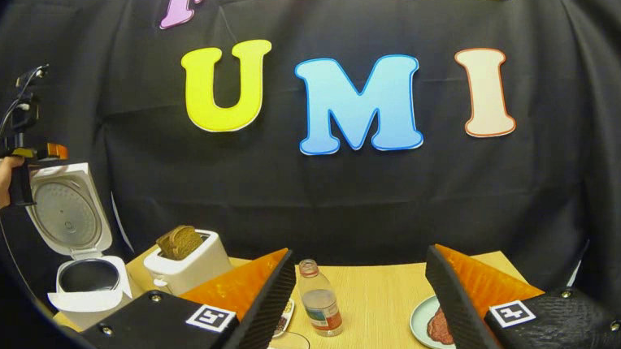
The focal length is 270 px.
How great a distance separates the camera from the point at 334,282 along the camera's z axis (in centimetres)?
62.6

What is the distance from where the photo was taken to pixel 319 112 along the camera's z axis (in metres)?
0.736

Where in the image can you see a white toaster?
(184, 263)

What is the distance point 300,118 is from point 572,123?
904mm

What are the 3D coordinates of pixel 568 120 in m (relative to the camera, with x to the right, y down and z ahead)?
(0.822, -0.167, 0.518)

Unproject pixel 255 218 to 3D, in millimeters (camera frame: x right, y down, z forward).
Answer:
(-182, 166, 837)

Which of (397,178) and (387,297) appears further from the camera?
(397,178)

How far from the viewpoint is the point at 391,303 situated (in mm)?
507

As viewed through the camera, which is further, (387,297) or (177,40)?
(177,40)

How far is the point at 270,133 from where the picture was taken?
776mm

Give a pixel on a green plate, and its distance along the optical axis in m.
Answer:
(422, 325), 0.401 m

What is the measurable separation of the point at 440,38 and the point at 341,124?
0.434 m

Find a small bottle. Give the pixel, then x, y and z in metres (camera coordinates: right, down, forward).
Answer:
[321, 309], at (0.007, 0.265, 0.397)

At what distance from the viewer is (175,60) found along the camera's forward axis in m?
0.774

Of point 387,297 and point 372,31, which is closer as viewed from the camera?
point 387,297

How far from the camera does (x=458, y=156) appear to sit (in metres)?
0.661

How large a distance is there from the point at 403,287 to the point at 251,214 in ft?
1.708

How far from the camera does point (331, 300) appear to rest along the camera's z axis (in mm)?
403

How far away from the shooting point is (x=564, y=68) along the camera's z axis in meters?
0.484

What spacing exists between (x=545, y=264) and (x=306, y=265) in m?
0.863

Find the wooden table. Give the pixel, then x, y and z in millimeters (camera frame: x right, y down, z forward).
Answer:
(379, 299), at (142, 335, 528)

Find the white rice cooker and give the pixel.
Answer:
[84,279]
